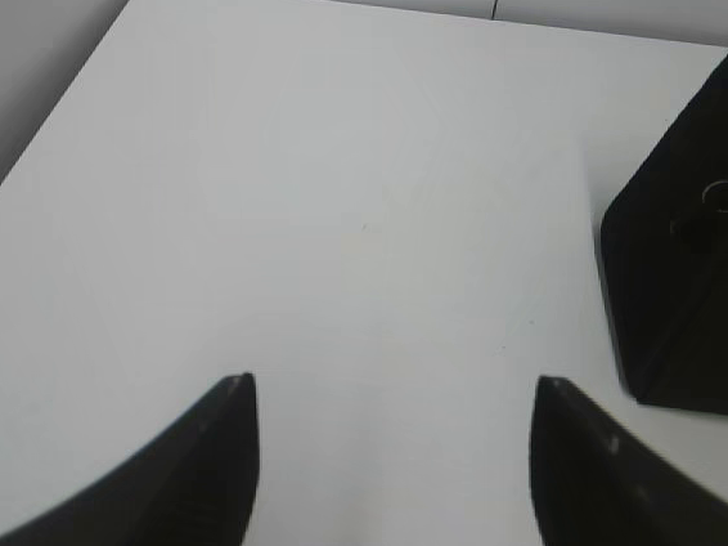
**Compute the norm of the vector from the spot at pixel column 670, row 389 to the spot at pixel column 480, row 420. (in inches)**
4.6 in

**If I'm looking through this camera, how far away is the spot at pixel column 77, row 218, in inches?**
18.7 in

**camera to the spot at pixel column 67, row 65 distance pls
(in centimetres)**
61.5 cm

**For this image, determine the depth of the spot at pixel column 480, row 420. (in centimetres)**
38.9 cm

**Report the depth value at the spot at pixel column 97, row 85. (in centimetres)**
58.3 cm

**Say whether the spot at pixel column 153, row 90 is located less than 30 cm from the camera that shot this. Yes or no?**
No

